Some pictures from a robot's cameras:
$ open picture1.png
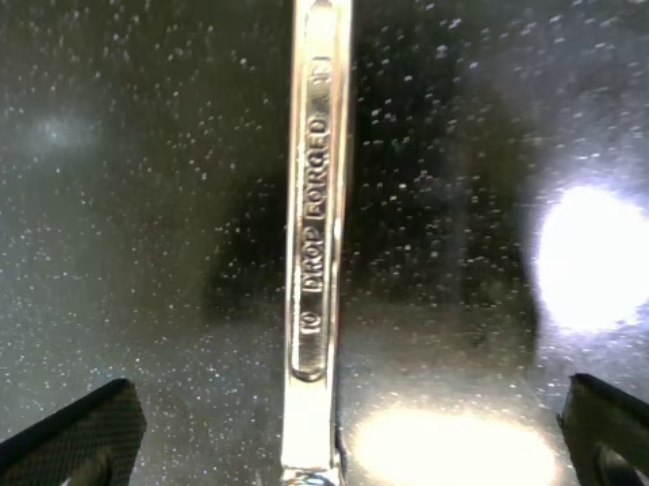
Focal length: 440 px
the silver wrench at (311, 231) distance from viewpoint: 10.7 cm
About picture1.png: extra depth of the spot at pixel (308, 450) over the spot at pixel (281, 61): 2.8 cm
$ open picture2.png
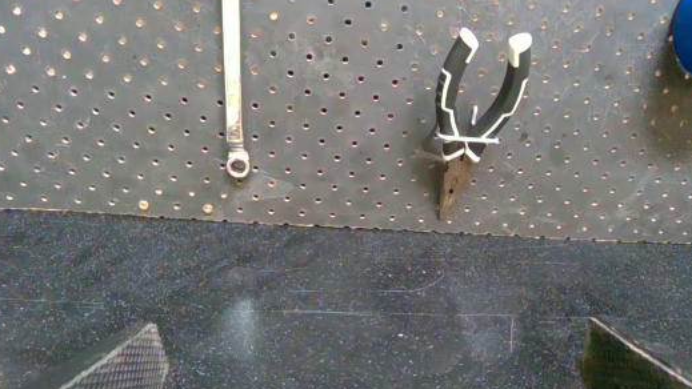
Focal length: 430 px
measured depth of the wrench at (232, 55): 31.7 cm
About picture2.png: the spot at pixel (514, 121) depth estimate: 34.2 cm
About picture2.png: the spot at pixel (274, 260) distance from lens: 34.6 cm
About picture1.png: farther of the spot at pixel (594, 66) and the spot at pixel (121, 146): the spot at pixel (121, 146)
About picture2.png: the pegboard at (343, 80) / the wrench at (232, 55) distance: 8.3 cm
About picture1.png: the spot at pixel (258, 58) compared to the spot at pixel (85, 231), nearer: the spot at pixel (258, 58)
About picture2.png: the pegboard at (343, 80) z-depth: 32.8 cm
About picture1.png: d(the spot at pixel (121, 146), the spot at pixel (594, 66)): 10.9 cm
